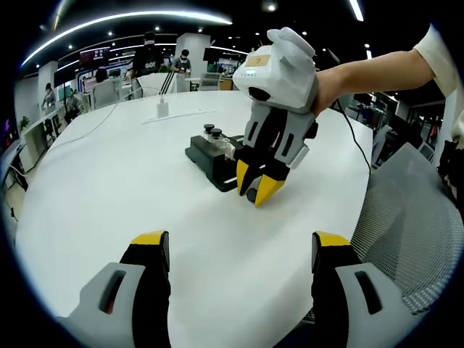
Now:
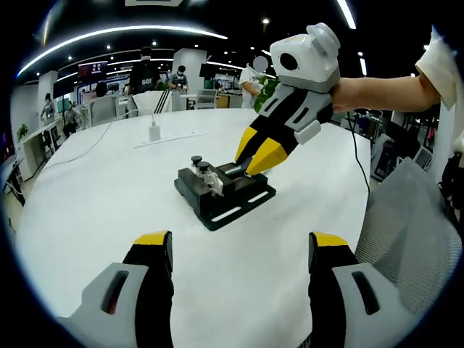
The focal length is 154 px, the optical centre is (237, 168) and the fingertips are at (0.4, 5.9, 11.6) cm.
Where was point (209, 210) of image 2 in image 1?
[220, 173]
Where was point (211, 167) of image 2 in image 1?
[222, 135]
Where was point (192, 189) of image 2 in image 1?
[205, 152]
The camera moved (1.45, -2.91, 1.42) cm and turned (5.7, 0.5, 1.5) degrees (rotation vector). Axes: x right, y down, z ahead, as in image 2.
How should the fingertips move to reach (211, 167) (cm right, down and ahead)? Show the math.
In image 1: (222, 135)
Lens distortion: too large to triangulate
Depth by eye ≈ 26.1 cm
Right of the camera = (x - centre x) * depth / focal length = (211 - 237) * 26.1 / 154 = -4.4 cm
Down from the camera = (y - centre y) * depth / focal length = (167 - 168) * 26.1 / 154 = -0.2 cm
From the fingertips = (right, down, depth) - fingertips = (-4.4, -0.2, 26.1) - (0.4, 5.9, 11.6) = (-4.8, -6.1, 14.5) cm
Would the fingertips close on that exact spot? no
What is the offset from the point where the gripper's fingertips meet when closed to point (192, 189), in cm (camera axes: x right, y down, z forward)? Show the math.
In image 1: (205, 152)
Lens distortion: small
Without the rotation = (205, 152) rotated by (-5.7, -0.5, -1.5) degrees = (204, 168)
Parallax in y = 168 - 189 = -21 px
Pixels from centre = 168 - 168 = 0 px
Depth = (focal length * move down - pixels from centre * move ahead) / parallax = (154 * (-2.91) - 0 * 1.42) / (-21) = (-448.14 - 0) / (-21) = -448.14 / (-21) = 21.3 cm
Right of the camera ≈ -6.5 cm
Down from the camera ≈ 3.0 cm
From the fingertips = (right, down, depth) - fingertips = (-6.5, 3.0, 21.3) - (0.4, 5.9, 11.6) = (-6.9, -2.9, 9.7) cm
Would the fingertips close on that exact spot? no
